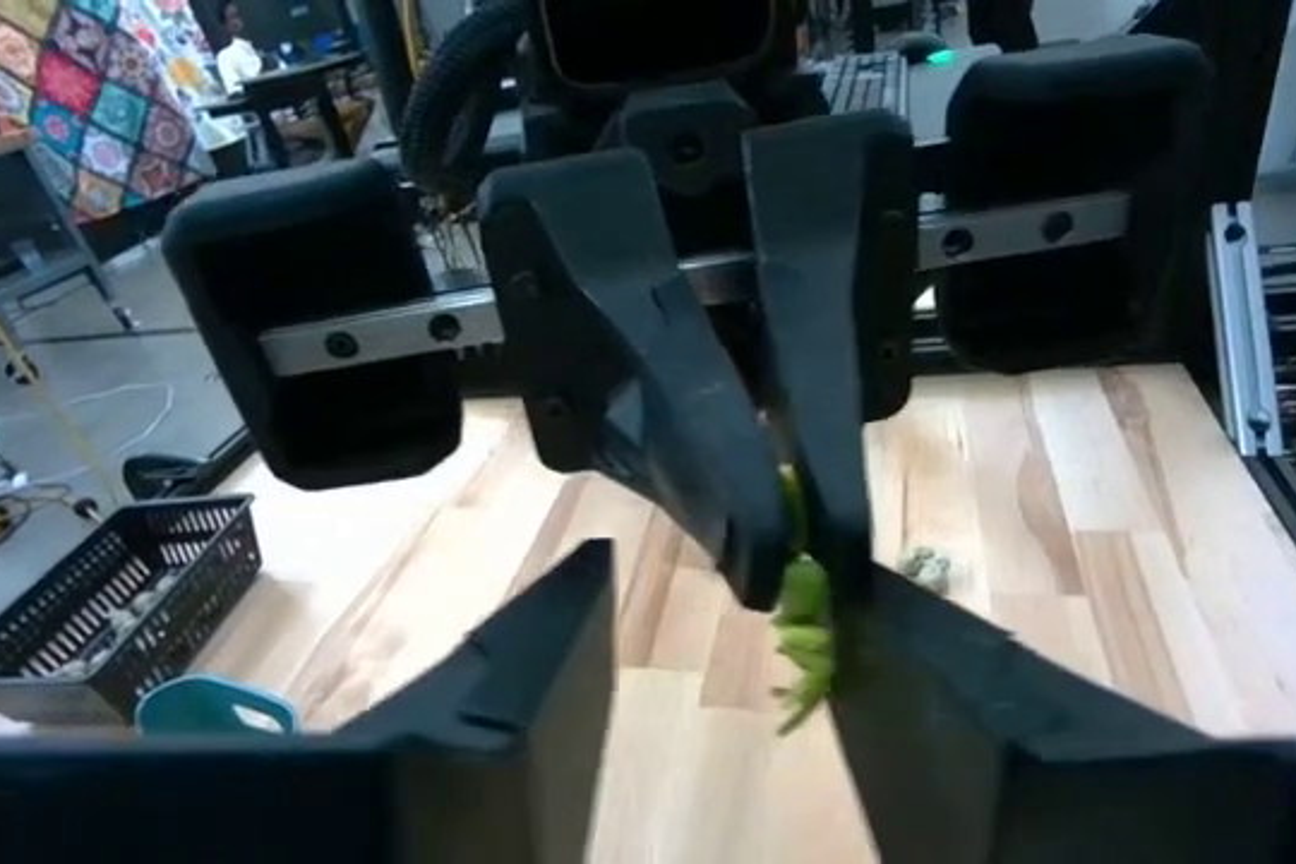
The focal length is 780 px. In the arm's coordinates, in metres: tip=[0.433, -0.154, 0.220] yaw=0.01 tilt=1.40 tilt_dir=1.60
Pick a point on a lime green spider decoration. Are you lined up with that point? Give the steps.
Lime green spider decoration: pixel (805, 630)
Spot straight below the gripper: (717, 574)
Error right in the picture ≈ 0.010 m
Error up in the picture ≈ -0.015 m
Picture right, in the arm's axes = (cos(yaw), sin(yaw)) = (cos(0.01), sin(0.01)) = (1.000, 0.010)
Picture up, in the arm's axes = (-sin(yaw), cos(yaw)) = (-0.010, 1.000)
Move = error right × picture right + error up × picture up = 0.010 × (1.000, 0.010) + (-0.015) × (-0.010, 1.000) = (0.010, -0.015) m
Goal = tip + move = (0.433, -0.154) + (0.010, -0.015) = (0.443, -0.169) m
Distance to move = √(0.010² + (-0.015)²) = 0.018 m
Lined up (within 0.02 m)? 0.018 < 0.02, so yes
